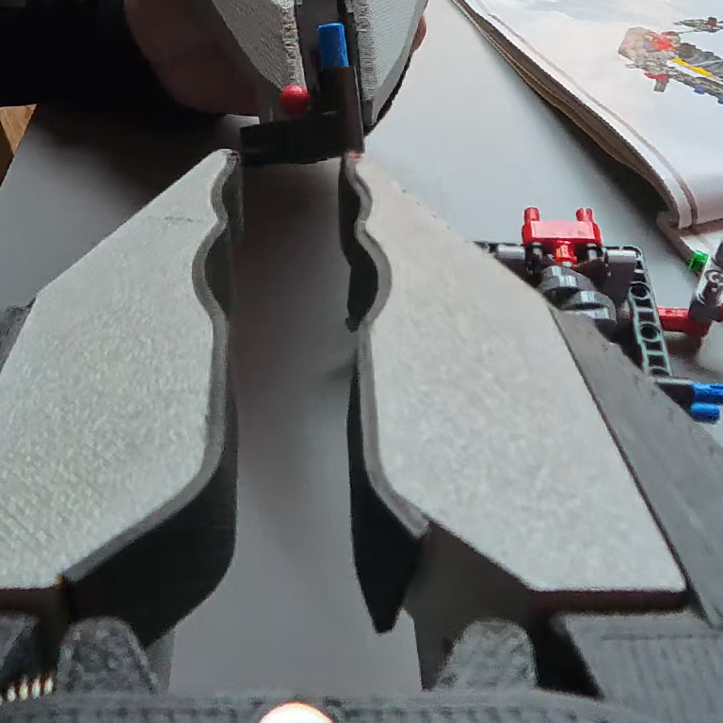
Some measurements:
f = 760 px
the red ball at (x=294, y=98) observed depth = 140 mm
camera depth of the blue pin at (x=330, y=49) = 134 mm
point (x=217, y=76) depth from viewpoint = 258 mm
